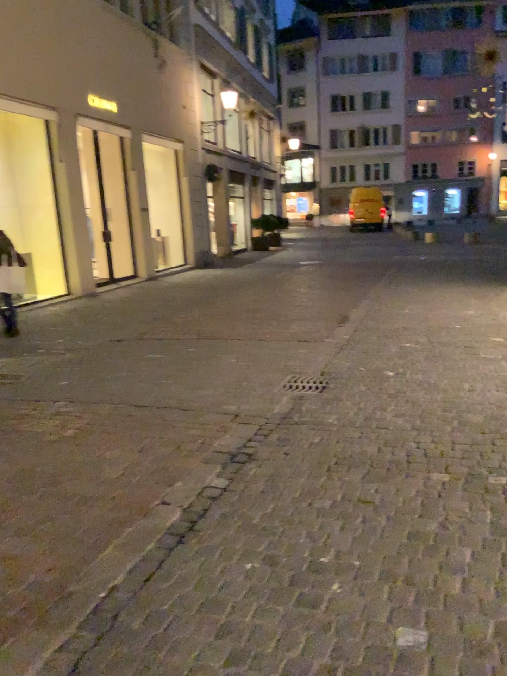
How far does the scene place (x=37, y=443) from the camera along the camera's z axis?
3559mm

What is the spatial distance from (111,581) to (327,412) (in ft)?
6.84

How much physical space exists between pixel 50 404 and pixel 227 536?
2.44 metres

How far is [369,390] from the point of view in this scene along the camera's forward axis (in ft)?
14.0

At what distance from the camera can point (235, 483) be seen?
2.92 metres

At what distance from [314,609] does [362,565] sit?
0.31 m

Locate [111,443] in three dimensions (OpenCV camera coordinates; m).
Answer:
(-0.89, 0.71, 3.51)

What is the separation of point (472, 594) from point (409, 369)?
291 cm

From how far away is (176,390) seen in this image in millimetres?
4582

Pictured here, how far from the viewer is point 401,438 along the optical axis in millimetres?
3330

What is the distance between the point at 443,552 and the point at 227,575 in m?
0.84

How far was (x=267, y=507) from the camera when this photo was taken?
2641mm

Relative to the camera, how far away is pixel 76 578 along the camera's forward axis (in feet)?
7.17

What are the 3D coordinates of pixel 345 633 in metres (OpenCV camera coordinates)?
(0.30, 0.96, 1.77)

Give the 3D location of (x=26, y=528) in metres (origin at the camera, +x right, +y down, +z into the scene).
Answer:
(-1.04, 0.91, 2.57)

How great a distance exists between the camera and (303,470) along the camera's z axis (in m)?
3.01

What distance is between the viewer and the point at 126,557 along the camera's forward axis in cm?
231
